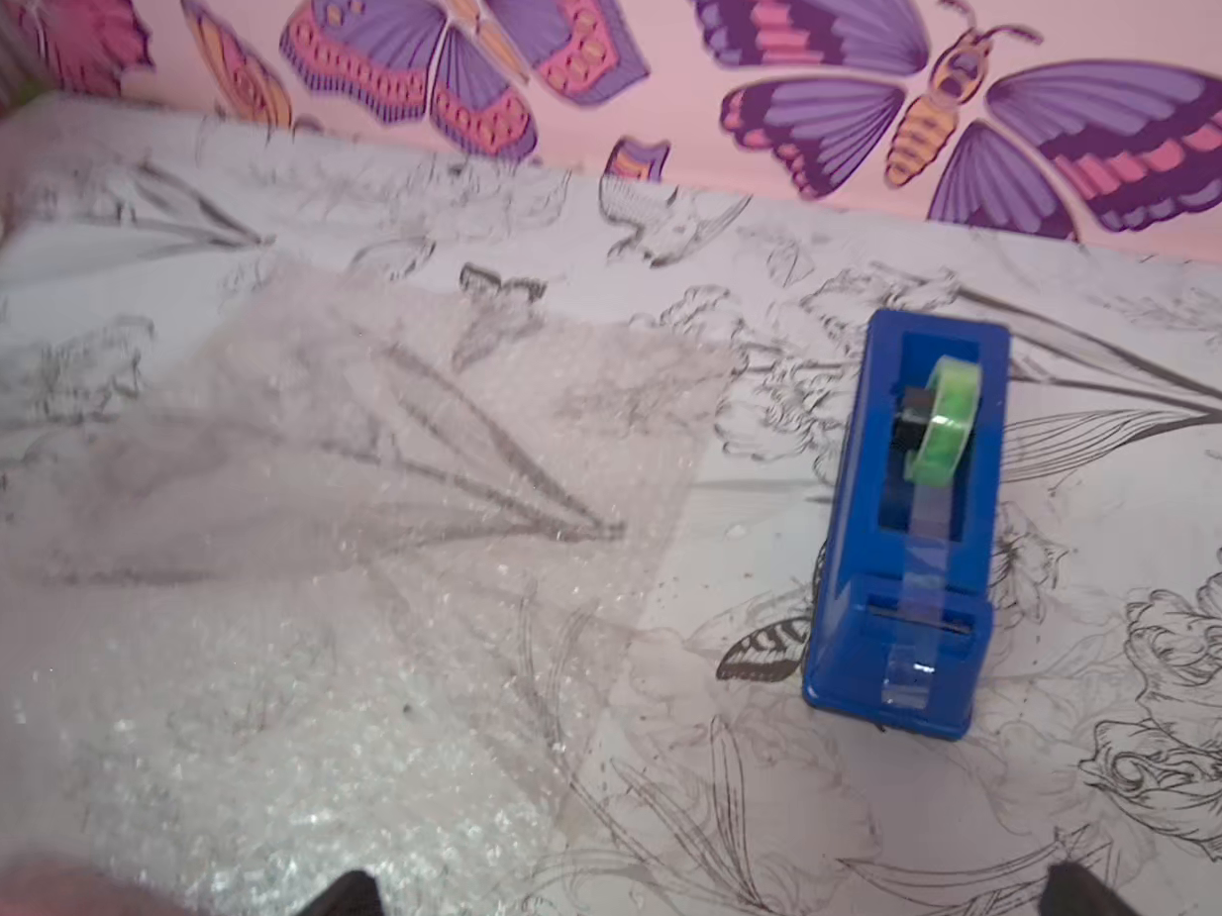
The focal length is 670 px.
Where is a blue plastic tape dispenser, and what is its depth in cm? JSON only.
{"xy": [904, 612], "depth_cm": 20.4}
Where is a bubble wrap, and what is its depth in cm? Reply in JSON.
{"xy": [251, 661], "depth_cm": 27.5}
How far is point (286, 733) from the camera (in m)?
0.258
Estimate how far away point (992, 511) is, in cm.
23.8
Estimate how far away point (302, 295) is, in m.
0.415
